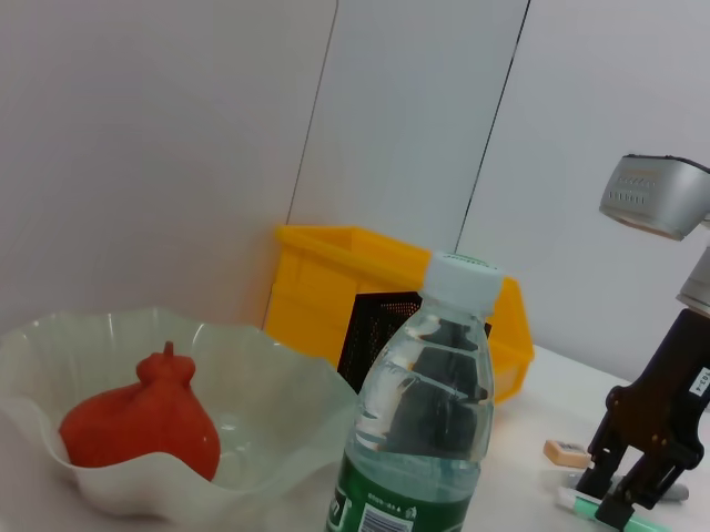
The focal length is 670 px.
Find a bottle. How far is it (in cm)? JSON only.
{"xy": [419, 432], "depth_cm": 27.2}
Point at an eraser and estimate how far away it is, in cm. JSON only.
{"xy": [568, 454], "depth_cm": 54.5}
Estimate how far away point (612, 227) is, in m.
0.883
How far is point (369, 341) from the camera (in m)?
0.465
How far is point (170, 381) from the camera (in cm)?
36.1
